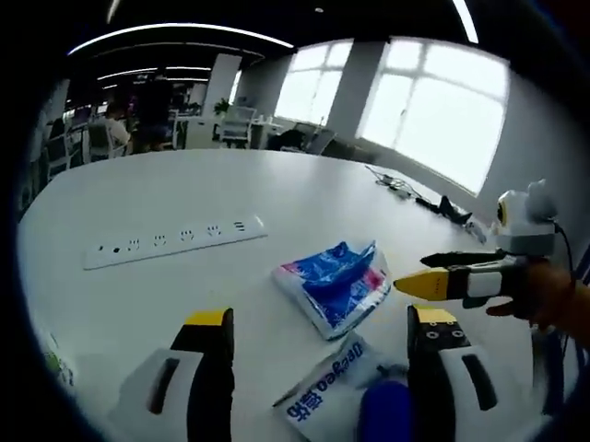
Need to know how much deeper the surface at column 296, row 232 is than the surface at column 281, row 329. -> The depth of the surface at column 296, row 232 minus the depth of the surface at column 281, row 329 comes out to 14.9 cm.
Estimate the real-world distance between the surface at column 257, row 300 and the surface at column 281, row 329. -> In the real scene, the surface at column 257, row 300 and the surface at column 281, row 329 are separated by 4.0 cm, point to point.
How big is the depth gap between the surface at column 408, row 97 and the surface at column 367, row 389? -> Seen from the camera, the surface at column 408, row 97 lies further off than the surface at column 367, row 389 by about 167.7 cm.
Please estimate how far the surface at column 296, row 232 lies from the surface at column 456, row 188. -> The surface at column 296, row 232 and the surface at column 456, row 188 sit about 200.6 cm from each other.
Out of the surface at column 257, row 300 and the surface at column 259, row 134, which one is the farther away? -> Between the surface at column 259, row 134 and the surface at column 257, row 300, the one that lies farther from the camera is the surface at column 259, row 134.
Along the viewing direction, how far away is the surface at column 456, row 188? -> In camera coordinates, the surface at column 456, row 188 has a depth of 159.1 cm.
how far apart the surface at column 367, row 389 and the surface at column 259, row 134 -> The actual distance between the surface at column 367, row 389 and the surface at column 259, row 134 is close to 312.3 cm.
